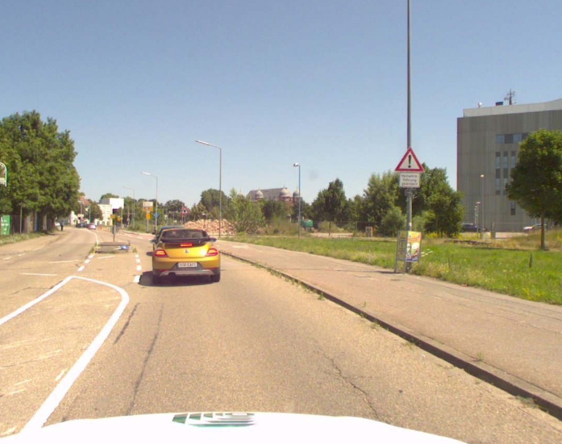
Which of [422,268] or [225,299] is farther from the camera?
[422,268]

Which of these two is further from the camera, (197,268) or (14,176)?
(14,176)

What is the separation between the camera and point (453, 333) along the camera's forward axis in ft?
23.0

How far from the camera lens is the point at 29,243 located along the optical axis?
33.1m

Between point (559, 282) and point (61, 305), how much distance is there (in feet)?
35.6

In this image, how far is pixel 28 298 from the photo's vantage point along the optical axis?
10074mm

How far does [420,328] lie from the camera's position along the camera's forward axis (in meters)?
7.28

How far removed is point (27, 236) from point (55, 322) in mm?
33706

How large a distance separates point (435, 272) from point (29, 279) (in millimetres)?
11417

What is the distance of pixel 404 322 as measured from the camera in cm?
774

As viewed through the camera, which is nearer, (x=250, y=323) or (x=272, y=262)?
(x=250, y=323)

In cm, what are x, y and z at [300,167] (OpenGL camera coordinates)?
(140, 522, -4948)

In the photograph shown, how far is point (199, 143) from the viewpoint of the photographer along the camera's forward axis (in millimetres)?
45164

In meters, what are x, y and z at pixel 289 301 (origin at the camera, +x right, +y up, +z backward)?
(0.08, -1.54, -9.98)

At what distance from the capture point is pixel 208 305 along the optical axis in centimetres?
962

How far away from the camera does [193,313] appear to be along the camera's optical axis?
879 centimetres

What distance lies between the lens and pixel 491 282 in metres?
12.2

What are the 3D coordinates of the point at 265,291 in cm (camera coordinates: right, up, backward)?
(-45, -155, -1159)

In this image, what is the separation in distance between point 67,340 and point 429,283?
963 centimetres

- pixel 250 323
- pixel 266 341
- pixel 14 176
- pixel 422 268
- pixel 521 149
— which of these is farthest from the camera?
pixel 14 176

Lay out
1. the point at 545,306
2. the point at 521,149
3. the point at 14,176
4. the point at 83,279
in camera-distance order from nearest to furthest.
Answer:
the point at 545,306, the point at 83,279, the point at 521,149, the point at 14,176

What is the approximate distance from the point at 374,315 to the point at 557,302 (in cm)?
403

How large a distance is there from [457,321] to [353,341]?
1.99 m
